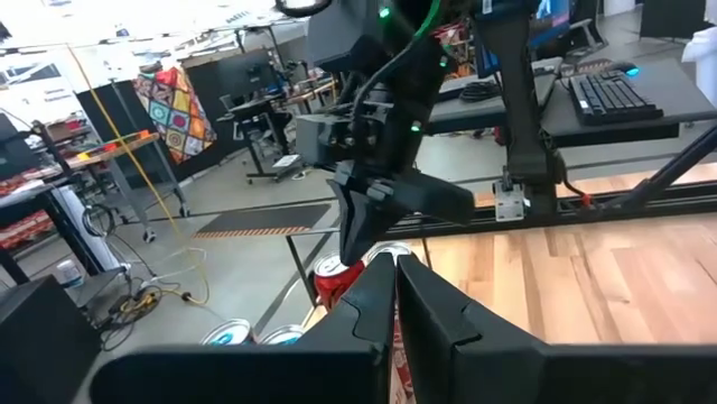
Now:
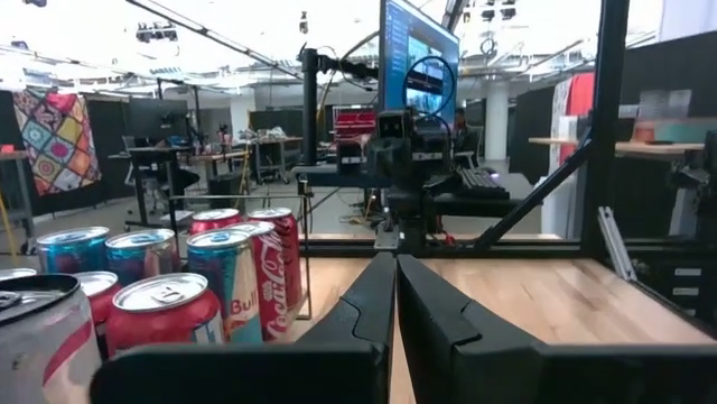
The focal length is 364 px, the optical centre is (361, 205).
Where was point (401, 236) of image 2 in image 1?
[526, 203]
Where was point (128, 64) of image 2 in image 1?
[206, 23]
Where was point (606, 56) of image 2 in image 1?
out of view
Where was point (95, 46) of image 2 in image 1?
[175, 14]
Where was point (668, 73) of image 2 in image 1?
out of view
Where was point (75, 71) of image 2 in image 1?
[168, 41]
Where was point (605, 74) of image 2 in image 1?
out of view
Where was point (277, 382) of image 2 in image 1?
on the gripper
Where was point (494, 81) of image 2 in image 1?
out of view
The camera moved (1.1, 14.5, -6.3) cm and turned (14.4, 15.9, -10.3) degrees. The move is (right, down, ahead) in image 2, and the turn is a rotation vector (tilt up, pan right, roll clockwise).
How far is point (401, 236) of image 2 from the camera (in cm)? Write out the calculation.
In image 1: (526, 203)
Lens distortion: small
With the camera's turn undone = (526, 203) rotated by (-14.4, -15.9, 10.3) degrees = (409, 313)
Parallax in y = 313 - 236 = 77 px
Pixels from centre = 313 - 205 = 108 px
Depth = (focal length * move down - pixels from centre * move ahead) / parallax = (364 * 14.5 - 108 * (-6.3)) / 77 = (5278 - (-680.4)) / 77 = 5958.4 / 77 = 77.4 cm
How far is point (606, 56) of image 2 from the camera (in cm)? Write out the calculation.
In image 1: out of view, so can't triangulate
Depth ~ 65.0 cm
